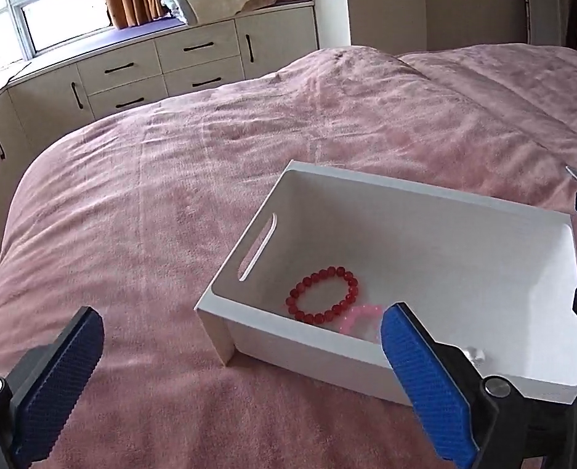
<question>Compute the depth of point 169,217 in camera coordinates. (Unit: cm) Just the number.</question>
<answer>47.1</answer>
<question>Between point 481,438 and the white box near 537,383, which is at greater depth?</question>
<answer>white box near 537,383</answer>
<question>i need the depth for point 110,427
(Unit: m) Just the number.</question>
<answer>0.273</answer>
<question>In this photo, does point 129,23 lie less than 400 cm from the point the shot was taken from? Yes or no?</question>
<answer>Yes</answer>
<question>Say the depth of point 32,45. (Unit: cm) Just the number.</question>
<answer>161.0</answer>
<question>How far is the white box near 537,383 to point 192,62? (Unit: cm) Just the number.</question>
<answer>163.9</answer>
